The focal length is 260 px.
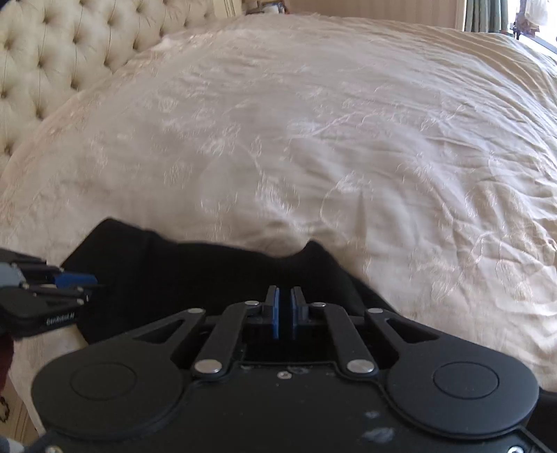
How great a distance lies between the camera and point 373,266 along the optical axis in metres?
0.229

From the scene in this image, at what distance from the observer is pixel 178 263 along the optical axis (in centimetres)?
24.3

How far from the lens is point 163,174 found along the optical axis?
35.7 centimetres

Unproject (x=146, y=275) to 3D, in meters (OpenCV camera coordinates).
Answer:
(-0.148, 0.052, 0.242)

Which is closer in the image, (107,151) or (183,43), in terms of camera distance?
(107,151)

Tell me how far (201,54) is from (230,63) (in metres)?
0.132

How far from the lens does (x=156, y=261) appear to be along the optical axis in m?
0.251

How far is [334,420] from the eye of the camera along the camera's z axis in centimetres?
4.0

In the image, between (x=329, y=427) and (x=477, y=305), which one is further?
(x=477, y=305)

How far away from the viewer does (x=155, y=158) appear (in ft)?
1.265

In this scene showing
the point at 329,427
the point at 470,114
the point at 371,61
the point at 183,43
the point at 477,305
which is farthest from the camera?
the point at 183,43

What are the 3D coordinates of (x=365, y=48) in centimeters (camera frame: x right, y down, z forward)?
(24.7, -55.9, 64.9)

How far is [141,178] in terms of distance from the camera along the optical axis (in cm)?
36.0

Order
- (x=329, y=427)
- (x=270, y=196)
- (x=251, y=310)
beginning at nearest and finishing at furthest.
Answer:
(x=329, y=427) → (x=251, y=310) → (x=270, y=196)

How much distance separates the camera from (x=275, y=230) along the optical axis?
0.264 m

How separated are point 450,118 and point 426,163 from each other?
0.167 m

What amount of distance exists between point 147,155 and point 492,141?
59.6 centimetres

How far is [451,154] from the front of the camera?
0.308 meters

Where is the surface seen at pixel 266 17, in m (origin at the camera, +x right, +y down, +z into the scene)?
(-0.095, -0.960, 0.906)

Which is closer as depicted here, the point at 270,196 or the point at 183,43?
the point at 270,196

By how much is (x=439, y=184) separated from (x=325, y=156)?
0.497ft

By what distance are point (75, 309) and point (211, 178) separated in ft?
0.798

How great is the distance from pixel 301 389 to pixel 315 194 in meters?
0.252
